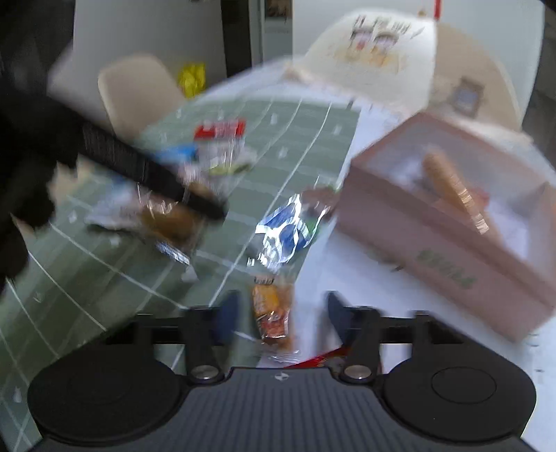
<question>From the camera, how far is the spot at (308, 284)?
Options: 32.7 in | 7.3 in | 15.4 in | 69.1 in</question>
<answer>7.3 in</answer>
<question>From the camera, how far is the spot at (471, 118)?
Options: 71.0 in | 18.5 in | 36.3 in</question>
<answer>18.5 in</answer>
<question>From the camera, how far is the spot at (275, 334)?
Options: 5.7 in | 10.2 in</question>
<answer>5.7 in</answer>
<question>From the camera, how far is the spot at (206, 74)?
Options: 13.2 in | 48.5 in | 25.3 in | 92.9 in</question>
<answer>92.9 in</answer>
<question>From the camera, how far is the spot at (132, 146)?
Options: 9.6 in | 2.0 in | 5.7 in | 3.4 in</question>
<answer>5.7 in</answer>
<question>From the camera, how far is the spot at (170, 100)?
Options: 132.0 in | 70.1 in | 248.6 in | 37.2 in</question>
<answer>37.2 in</answer>
